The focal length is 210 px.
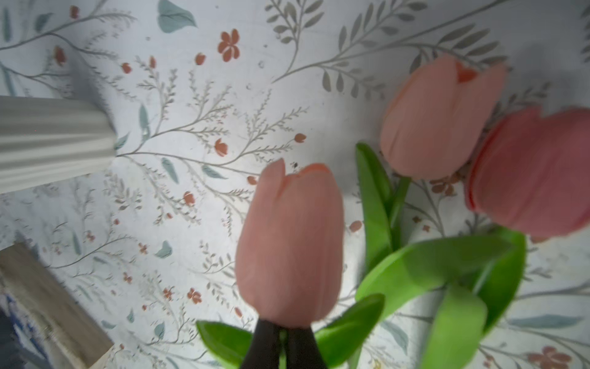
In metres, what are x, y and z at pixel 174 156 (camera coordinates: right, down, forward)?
(-0.087, -0.018, 0.162)

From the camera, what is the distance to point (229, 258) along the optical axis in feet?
0.554

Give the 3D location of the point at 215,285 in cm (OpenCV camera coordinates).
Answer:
(-6.2, 8.6, 18.2)

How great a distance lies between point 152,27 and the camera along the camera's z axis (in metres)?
0.140

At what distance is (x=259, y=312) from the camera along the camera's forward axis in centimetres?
6.2

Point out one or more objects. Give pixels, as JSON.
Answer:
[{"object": "salmon-pink tulip", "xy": [290, 245]}]

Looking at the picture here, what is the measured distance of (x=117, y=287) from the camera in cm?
23.9

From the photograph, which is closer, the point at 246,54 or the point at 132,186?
the point at 246,54

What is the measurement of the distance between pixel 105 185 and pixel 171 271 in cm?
10.1

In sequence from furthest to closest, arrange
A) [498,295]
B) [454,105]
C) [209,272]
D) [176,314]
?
[176,314], [209,272], [498,295], [454,105]

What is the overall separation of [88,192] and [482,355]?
0.342 meters

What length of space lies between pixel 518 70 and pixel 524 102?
0.013m

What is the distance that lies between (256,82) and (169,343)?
0.895 ft

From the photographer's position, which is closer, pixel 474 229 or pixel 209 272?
pixel 474 229

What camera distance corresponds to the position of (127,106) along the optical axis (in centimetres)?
16.6

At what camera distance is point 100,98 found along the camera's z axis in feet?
0.570

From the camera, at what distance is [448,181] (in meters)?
0.104

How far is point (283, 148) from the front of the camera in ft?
0.425
